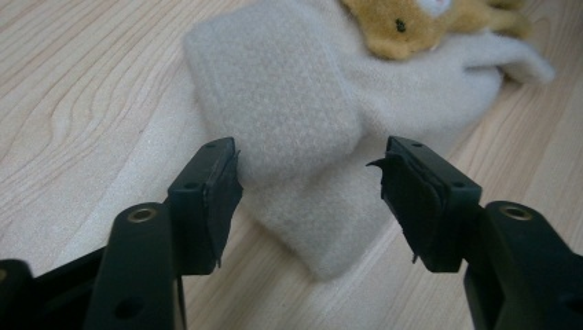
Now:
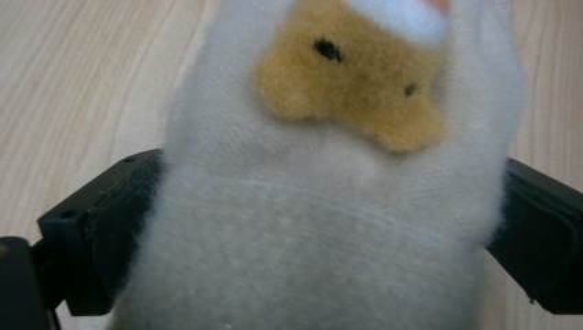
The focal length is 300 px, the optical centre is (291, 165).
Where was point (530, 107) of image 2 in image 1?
[493, 136]
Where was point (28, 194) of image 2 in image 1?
[175, 45]
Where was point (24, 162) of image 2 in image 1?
[178, 25]
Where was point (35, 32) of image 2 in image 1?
out of view
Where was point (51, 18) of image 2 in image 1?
out of view
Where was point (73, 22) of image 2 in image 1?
out of view
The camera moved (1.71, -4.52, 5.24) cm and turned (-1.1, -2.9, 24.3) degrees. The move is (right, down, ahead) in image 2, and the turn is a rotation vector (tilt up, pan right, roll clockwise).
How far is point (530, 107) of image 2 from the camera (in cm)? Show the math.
Same point in image 1: (493, 136)
Lens distortion: small
Corrected for the turn = (493, 136) rotated by (1.1, 2.9, -24.3) degrees = (484, 42)
Shift in y = 42 − 107 = -65 px
Pixels from centre = 42 − 165 = -123 px
Depth = (focal length × move down − pixels from centre × move ahead) / shift = (300 × (-4.52) − (-123) × 5.24) / (-65) = (-1356 − (-644.52)) / (-65) = -711.48 / (-65) = 10.9 cm
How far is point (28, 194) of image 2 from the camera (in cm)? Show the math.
Same point in image 1: (175, 45)
Lens distortion: small
Corrected for the turn = (175, 45) rotated by (1.1, 2.9, -24.3) degrees = (152, 96)
Shift in x = 152 − 28 = 124 px
Pixels from centre = 152 − 291 = -139 px
Depth = (focal length × move right − pixels from centre × move ahead) / shift = (300 × 1.71 − (-139) × 5.24) / 124 = (513 − (-728.36)) / 124 = 1241.36 / 124 = 10.0 cm
